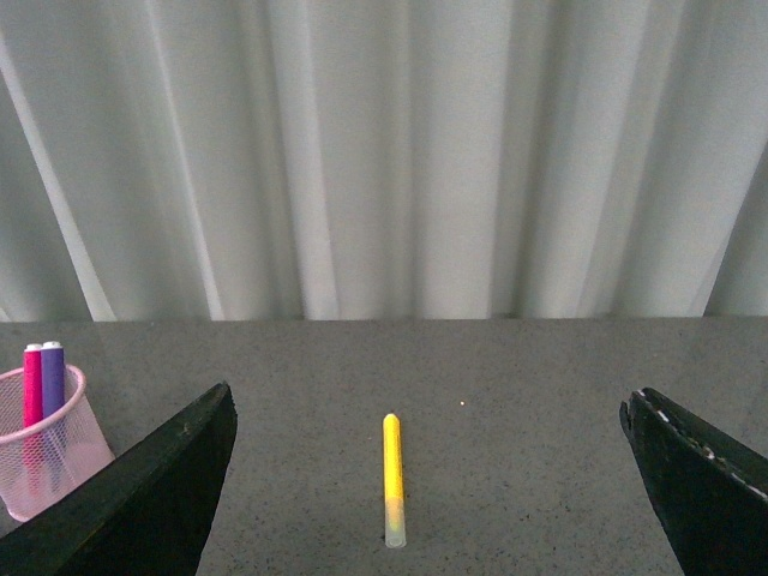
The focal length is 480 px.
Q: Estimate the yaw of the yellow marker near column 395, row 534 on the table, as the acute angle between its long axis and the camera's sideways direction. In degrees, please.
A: 90 degrees
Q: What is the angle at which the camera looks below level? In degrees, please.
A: 28 degrees
